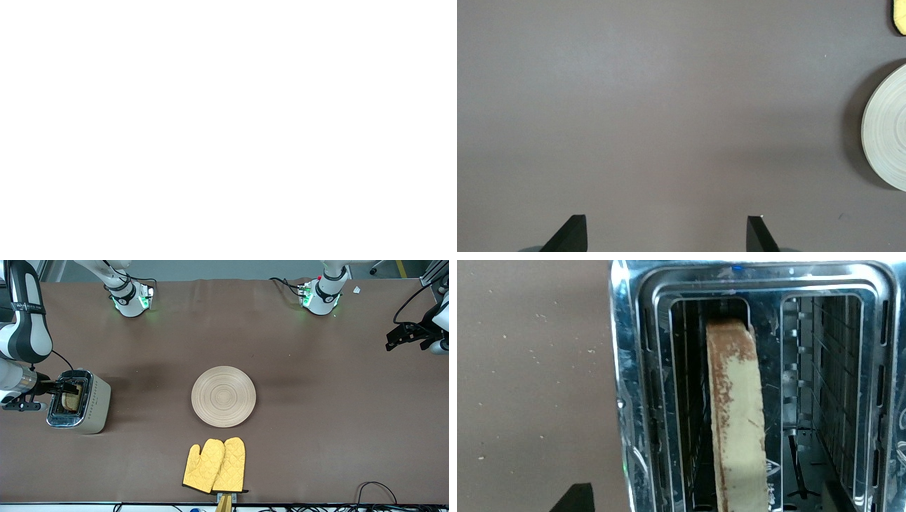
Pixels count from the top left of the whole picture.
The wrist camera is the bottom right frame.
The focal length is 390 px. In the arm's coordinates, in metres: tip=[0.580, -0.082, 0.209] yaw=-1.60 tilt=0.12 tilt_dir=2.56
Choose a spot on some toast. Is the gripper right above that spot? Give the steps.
Toast: at (737, 426)
Spot straight below the gripper: (708, 488)
Error right in the picture ≈ 0.013 m
Error up in the picture ≈ 0.032 m
Picture right, in the arm's axes = (cos(yaw), sin(yaw)) = (cos(-1.60), sin(-1.60)) = (-0.029, -1.000)
Picture up, in the arm's axes = (-sin(yaw), cos(yaw)) = (1.000, -0.029)
Move = error right * picture right + error up * picture up = 0.013 * (-0.029, -1.000) + 0.032 * (1.000, -0.029) = (0.032, -0.014) m
Goal = tip + move = (0.580, -0.082) + (0.032, -0.014) = (0.612, -0.096) m
Length of the move = sqrt(0.032^2 + (-0.014)^2) = 0.035 m
Lined up (within 0.02 m)? 0.035 >= 0.02, so no
